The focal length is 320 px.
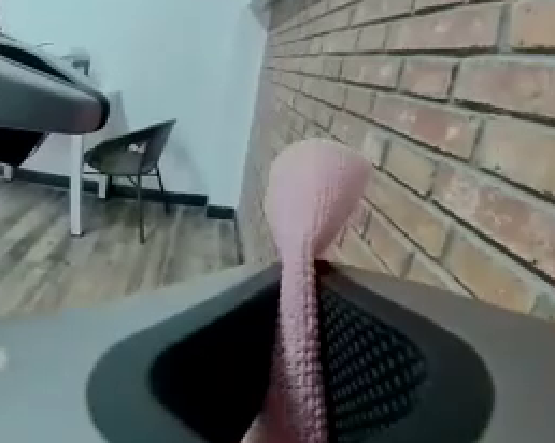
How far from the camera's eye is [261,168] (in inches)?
58.91

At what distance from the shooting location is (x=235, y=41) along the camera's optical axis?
182.9cm

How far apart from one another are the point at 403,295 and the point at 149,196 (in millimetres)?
2426

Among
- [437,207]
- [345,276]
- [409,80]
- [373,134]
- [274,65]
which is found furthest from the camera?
[274,65]

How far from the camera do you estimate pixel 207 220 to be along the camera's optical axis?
227.7 centimetres

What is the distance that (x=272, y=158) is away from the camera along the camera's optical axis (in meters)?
1.28

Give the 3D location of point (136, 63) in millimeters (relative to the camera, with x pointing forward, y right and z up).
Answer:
(1856, -948, 969)

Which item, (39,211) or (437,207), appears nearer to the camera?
(437,207)

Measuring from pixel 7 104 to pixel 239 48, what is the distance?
1.99 metres

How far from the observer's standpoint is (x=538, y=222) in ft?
0.75

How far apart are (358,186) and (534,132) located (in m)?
0.21

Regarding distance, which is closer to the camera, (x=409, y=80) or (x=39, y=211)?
(x=409, y=80)

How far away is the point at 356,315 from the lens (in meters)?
0.09

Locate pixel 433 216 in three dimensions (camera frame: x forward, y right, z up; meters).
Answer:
(0.361, 0.179, -0.001)

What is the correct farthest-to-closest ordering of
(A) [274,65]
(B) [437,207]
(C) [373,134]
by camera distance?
(A) [274,65] → (C) [373,134] → (B) [437,207]

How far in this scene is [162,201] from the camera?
2.35 meters

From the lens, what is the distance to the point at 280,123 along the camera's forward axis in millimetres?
1182

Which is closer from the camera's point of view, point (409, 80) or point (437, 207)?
point (437, 207)

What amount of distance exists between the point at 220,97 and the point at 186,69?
0.30m

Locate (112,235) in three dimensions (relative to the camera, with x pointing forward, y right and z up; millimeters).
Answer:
(1875, -957, -121)

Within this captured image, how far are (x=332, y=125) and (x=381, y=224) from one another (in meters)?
0.29

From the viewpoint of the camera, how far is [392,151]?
0.44m

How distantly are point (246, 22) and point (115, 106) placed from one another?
1.05m
